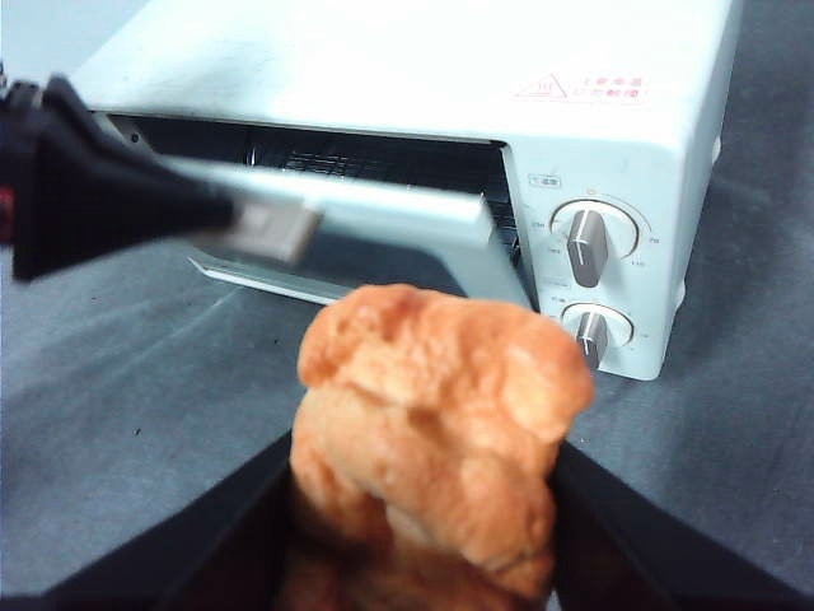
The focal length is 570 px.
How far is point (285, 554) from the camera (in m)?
0.10
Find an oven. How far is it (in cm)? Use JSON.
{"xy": [420, 65], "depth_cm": 25.9}
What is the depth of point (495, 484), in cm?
8.9
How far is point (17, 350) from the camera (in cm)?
54.5
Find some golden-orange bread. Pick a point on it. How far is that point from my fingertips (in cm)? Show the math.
Where the fingertips would meet: at (421, 441), depth ~ 12.3 cm
Golden-orange bread: at (439, 420), depth ~ 9.5 cm
Ahead = object depth - fingertip depth = 9.5 - 12.3 = -2.8 cm
Right of the fingertips ~ 0.3 cm
Down from the fingertips ~ -1.0 cm
Total distance = sqrt(ahead**2 + right**2 + down**2) = sqrt((-2.8)**2 + 0.3**2 + (-1.0)**2) = 3.0 cm
